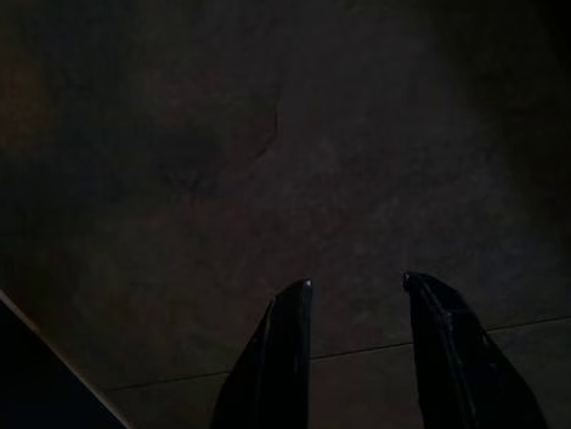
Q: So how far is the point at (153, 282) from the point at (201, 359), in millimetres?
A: About 74 millimetres, straight-line.
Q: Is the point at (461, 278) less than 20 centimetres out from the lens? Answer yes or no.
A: No.
